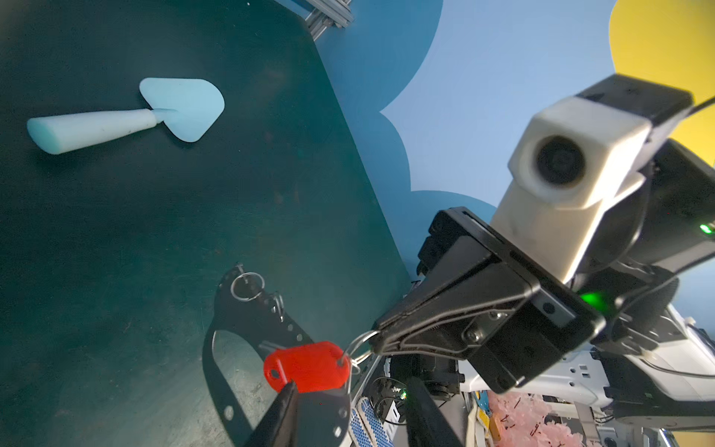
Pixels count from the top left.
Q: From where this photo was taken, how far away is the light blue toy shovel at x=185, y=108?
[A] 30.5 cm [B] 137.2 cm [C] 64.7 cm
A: [A]
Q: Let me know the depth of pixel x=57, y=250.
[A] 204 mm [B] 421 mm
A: [A]
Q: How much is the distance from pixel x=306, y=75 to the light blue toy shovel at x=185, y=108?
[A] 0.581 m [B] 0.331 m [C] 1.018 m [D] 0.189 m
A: [B]
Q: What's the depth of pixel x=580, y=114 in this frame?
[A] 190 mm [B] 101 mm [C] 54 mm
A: [B]
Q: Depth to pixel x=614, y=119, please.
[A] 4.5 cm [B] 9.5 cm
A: [B]
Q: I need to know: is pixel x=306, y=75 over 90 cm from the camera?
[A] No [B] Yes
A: [A]
